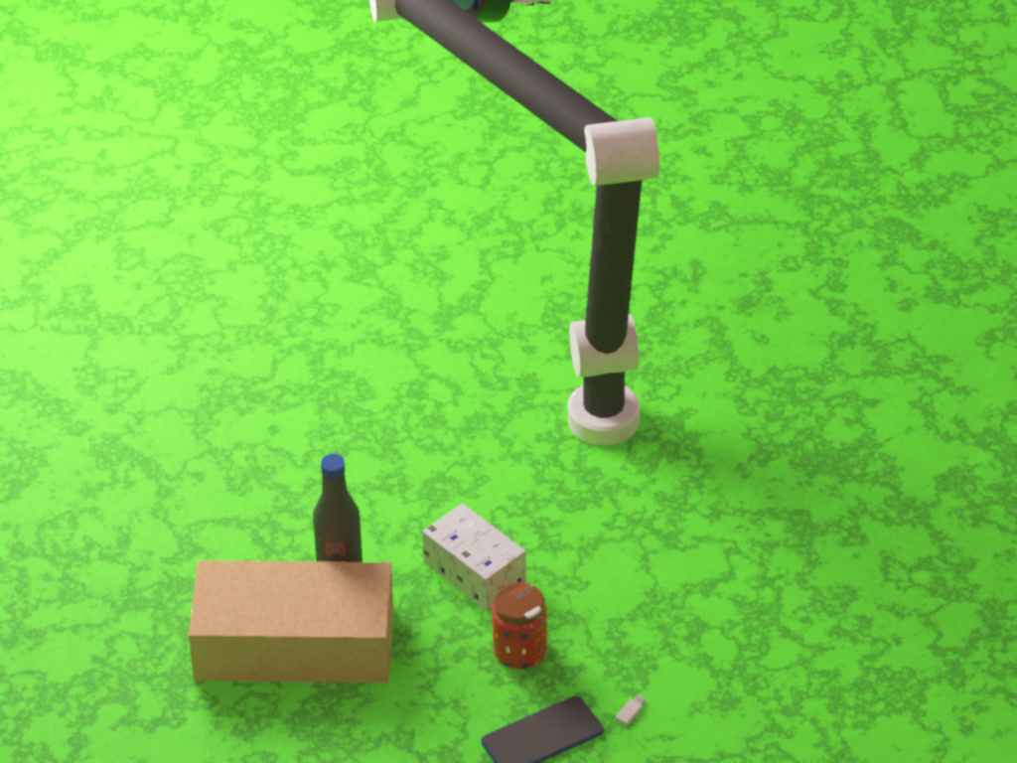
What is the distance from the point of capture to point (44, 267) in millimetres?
5025

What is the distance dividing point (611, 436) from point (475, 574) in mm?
335

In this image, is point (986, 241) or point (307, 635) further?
point (986, 241)

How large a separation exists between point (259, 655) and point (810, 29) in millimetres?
1509

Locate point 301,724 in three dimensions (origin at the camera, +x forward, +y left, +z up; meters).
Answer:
(4.413, 0.257, -0.426)

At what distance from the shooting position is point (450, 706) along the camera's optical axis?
174.43 inches

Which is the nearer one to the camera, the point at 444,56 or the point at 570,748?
the point at 570,748

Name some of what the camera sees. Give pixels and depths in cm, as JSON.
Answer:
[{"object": "phone", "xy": [543, 733], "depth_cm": 438.7}, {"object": "box", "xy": [292, 621], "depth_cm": 442.2}]

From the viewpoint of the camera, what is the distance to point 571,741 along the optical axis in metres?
4.377

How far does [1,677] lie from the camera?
14.683ft

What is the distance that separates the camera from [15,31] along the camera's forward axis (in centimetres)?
541.0

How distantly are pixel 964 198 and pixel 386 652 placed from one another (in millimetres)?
1218

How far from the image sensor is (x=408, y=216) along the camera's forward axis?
509.4 cm

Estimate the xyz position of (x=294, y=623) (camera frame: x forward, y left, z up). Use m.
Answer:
(4.420, 0.266, -0.301)

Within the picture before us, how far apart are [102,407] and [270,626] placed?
1.797 feet

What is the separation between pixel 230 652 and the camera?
14.523ft

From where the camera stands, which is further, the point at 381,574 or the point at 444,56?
the point at 444,56

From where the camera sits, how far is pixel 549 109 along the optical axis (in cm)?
438.9
